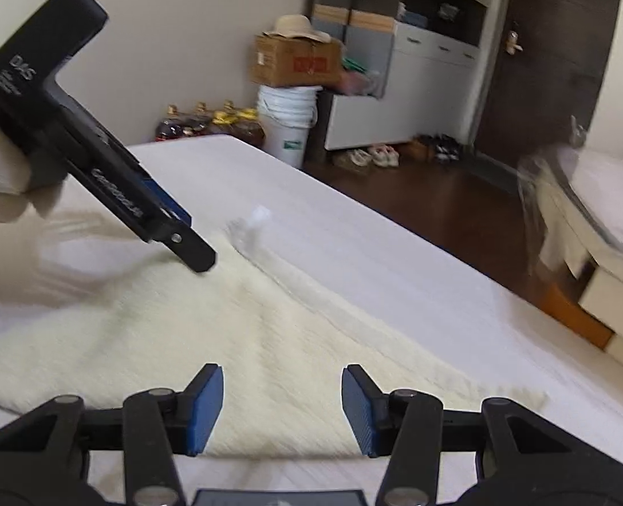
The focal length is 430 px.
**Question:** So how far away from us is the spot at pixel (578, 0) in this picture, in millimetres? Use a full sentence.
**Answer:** Seen from the camera, the spot at pixel (578, 0) lies at a depth of 2303 mm.

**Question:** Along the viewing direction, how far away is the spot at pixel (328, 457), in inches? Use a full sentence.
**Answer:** Seen from the camera, the spot at pixel (328, 457) lies at a depth of 7 in.

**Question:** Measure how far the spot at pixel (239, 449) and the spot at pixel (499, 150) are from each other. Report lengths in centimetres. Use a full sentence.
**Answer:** Taking depth into account, the spot at pixel (239, 449) and the spot at pixel (499, 150) are 345 cm apart.

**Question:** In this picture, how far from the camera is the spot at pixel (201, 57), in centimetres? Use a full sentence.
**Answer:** The distance between the lens and the spot at pixel (201, 57) is 182 cm.

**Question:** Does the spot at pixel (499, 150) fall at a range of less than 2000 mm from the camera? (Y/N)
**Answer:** N

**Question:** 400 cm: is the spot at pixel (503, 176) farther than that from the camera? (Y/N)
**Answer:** N

